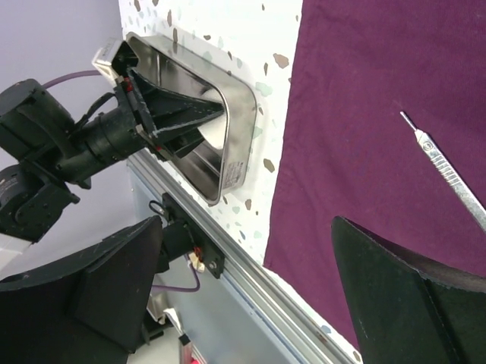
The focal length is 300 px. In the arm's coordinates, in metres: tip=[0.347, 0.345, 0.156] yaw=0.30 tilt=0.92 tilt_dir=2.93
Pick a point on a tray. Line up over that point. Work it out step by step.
Tray: pixel (237, 163)
Going straight down, the gripper lands at: (383, 156)
Gap right in the image ≈ -0.161 m
Gap up in the image ≈ -0.055 m
Image right, in the arm's axes = (cos(yaw), sin(yaw)) = (cos(0.30), sin(0.30)) = (0.955, 0.296)
Image up, in the arm's axes = (-sin(yaw), cos(yaw)) = (-0.296, 0.955)
Move = gap right · image right + gap up · image up = -0.161 · (0.955, 0.296) + (-0.055) · (-0.296, 0.955) = (-0.137, -0.100) m
New position = tip + move = (0.347, 0.345) + (-0.137, -0.100) = (0.210, 0.245) m
Length of the move = √((-0.137)² + (-0.100)²) = 0.170 m
Lined up before moving (within 0.02 m)? 0.170 ≥ 0.02, so no
